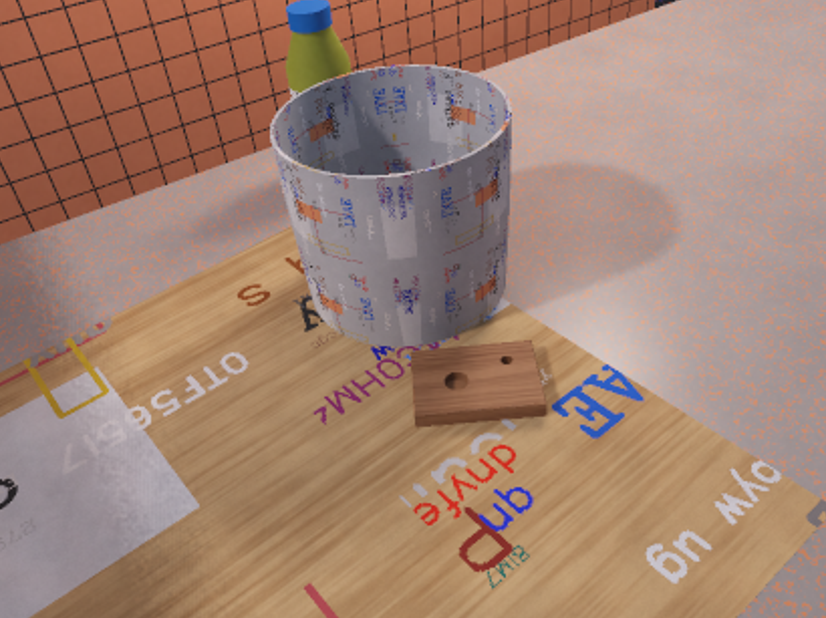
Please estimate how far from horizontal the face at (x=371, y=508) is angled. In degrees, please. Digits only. 0
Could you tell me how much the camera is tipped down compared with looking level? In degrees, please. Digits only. 40
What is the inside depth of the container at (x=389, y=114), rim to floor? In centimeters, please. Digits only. 11.3
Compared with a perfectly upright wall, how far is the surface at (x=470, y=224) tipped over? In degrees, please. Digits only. 2
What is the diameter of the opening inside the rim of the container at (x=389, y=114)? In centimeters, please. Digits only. 12.8
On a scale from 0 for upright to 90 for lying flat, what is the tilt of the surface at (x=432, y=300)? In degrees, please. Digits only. 3
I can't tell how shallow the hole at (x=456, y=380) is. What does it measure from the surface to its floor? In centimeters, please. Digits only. 0.6
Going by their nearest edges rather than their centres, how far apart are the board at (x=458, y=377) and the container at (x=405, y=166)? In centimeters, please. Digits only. 1.3
